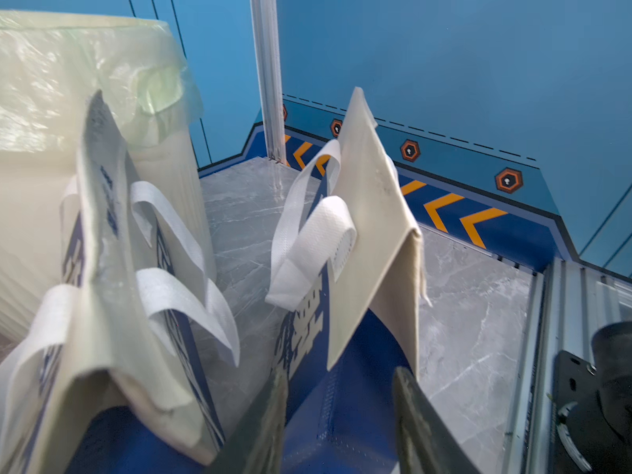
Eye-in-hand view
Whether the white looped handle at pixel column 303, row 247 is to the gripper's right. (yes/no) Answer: No.
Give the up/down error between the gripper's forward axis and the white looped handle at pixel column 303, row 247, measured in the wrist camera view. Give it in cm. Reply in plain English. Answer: For the arm to point straight at the white looped handle at pixel column 303, row 247, its up/down shift in the gripper's own frame is 0.8 centimeters up.
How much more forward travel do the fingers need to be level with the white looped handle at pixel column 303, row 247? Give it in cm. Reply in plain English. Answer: Projected onto the approach axis, the distance from the fingertips to the white looped handle at pixel column 303, row 247 comes to 7.7 centimeters.
